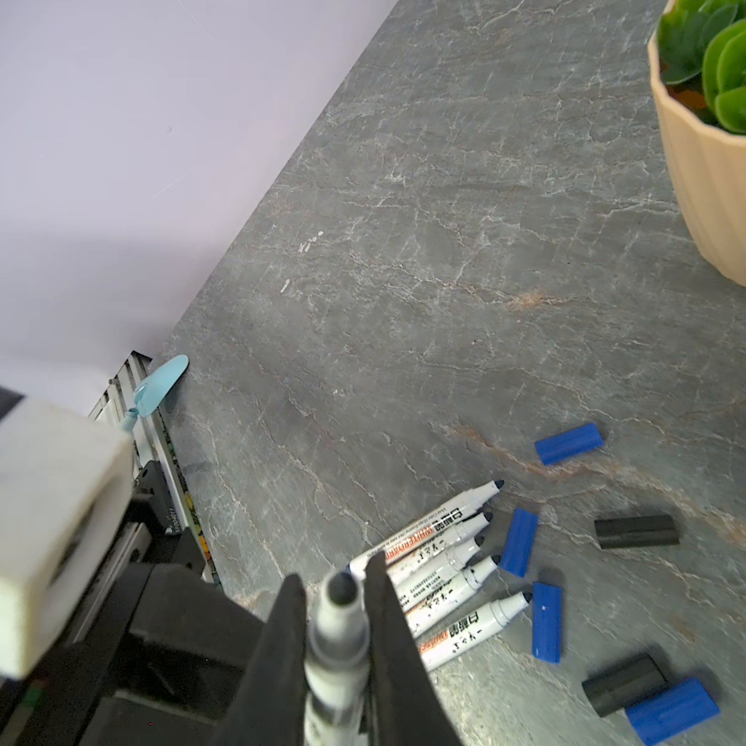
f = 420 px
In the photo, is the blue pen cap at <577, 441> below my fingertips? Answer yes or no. No.
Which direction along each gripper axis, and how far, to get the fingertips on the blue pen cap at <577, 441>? Right by 142mm, down by 60mm, forward by 131mm.
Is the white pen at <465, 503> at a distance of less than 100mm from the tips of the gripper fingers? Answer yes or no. No.
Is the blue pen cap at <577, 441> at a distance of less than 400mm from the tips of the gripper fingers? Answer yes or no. Yes.
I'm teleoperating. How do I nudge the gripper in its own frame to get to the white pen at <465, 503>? Right by 86mm, down by 109mm, forward by 136mm.
